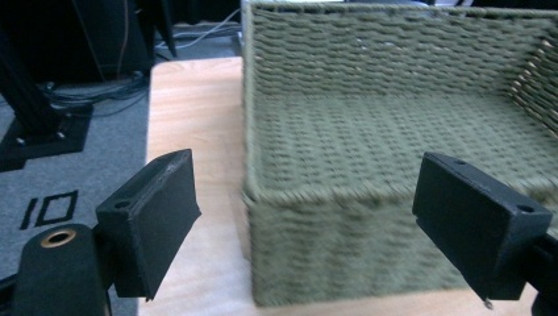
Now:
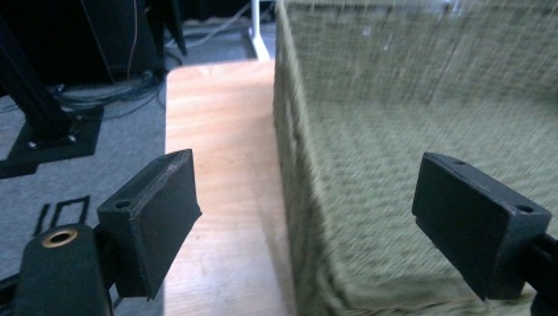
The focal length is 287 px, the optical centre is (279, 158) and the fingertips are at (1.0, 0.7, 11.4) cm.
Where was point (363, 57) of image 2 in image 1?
[324, 52]
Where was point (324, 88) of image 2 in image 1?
[291, 80]
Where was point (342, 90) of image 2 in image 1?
[307, 81]
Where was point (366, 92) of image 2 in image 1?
[329, 83]
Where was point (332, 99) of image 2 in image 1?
[299, 89]
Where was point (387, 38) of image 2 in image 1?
[344, 36]
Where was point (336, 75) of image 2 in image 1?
[301, 68]
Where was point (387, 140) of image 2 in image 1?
[345, 125]
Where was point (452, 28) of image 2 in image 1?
[398, 28]
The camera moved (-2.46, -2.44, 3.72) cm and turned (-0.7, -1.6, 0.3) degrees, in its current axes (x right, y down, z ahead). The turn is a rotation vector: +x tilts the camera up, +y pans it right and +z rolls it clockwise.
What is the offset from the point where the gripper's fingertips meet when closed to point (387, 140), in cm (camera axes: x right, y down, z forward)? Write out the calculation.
In image 1: (345, 125)
Lens distortion: small
Corrected for the turn = (345, 125) rotated by (0.7, 1.6, -0.3) degrees = (353, 121)
Shift in x = 353 - 387 = -34 px
Pixels from centre = 353 - 279 = 74 px
Depth = (focal length · move right - pixels from centre · move ahead) / shift = (287 · (-2.46) - 74 · 3.72) / (-34) = (-706.02 - 275.28) / (-34) = -981.3 / (-34) = 28.9 cm
Right of the camera = (x - centre x) · depth / focal length = (387 - 279) · 28.9 / 287 = 10.9 cm
Down from the camera = (y - centre y) · depth / focal length = (140 - 158) · 28.9 / 287 = -1.8 cm
From the fingertips = (right, down, depth) - fingertips = (10.9, -1.8, 28.9) - (1.0, 0.7, 11.4) = (9.9, -2.5, 17.5) cm
Between the fingers? no
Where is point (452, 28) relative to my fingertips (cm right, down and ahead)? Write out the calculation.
In image 1: (398, 28)
Lens distortion: small
Corrected for the turn = (398, 28) rotated by (0.7, 1.6, -0.3) degrees = (408, 21)
Shift in x = 408 - 452 = -44 px
Pixels from centre = 408 - 279 = 129 px
Depth = (focal length · move right - pixels from centre · move ahead) / shift = (287 · (-2.46) - 129 · 3.72) / (-44) = (-706.02 - 479.88) / (-44) = -1185.9 / (-44) = 27.0 cm
Right of the camera ≈ 16.5 cm
Down from the camera ≈ -12.4 cm
From the fingertips = (right, down, depth) - fingertips = (16.5, -12.4, 27.0) - (1.0, 0.7, 11.4) = (15.5, -13.1, 15.6) cm
Between the fingers? no
